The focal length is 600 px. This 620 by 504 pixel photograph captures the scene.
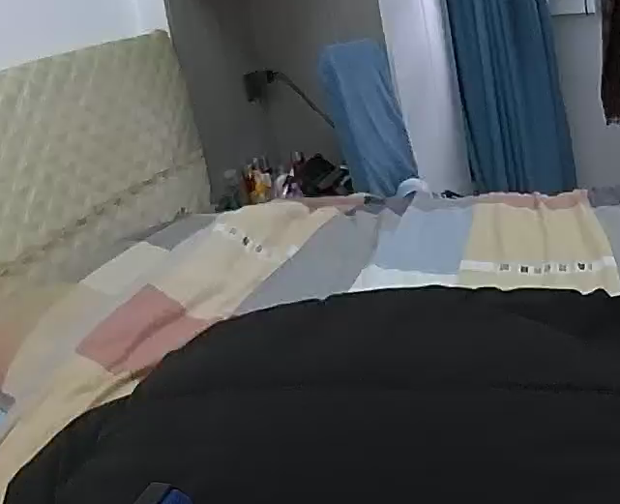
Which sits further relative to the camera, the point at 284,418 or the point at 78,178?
the point at 78,178

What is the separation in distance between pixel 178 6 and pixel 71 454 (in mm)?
1357

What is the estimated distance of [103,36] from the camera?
137.3 cm

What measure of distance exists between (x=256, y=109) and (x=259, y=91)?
0.190 feet

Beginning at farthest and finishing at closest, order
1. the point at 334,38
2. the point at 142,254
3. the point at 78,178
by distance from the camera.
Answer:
the point at 334,38
the point at 78,178
the point at 142,254

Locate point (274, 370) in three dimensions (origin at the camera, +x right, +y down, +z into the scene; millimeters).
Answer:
(-25, 78, 392)

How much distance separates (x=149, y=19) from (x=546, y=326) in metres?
1.415

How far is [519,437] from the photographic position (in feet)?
0.940

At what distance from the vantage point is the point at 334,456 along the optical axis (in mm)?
308

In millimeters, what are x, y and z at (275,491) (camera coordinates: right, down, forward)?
(-22, 127, 302)

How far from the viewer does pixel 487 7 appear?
6.858 feet

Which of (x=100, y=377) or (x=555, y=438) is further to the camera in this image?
(x=100, y=377)

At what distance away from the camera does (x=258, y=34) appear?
5.783 ft

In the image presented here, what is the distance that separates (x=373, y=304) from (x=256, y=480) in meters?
0.183

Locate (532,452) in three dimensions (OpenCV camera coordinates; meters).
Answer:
(0.112, 0.102, 0.276)

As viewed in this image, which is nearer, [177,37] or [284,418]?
[284,418]

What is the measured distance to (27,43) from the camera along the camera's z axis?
116.2 cm

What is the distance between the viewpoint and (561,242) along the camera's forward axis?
33.31 inches

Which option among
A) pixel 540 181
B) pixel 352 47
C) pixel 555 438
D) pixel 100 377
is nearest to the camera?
pixel 555 438

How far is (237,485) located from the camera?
313 mm

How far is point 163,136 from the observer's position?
138.4 centimetres

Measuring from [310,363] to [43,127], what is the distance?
0.944 m

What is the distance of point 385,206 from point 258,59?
839 mm
